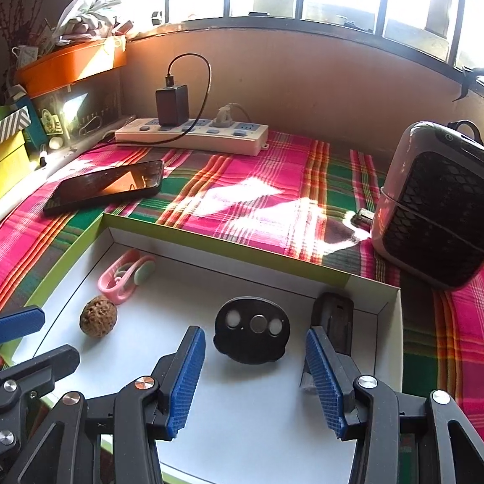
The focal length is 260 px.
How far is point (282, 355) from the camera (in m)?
0.152
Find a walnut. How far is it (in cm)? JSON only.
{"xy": [99, 312], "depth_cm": 14.5}
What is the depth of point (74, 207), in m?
0.246
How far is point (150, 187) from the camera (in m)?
0.259
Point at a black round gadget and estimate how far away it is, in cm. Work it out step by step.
Position in the image: (251, 326)
Opposite edges: (214, 326), (289, 334)
Span in the image = √((289 - 214)² + (334 - 326)²) = 75 px
Physical span ≈ 4.5 cm
Depth = focal length · physical span / span in the image = 260 · 4.5 / 75 = 15.6 cm
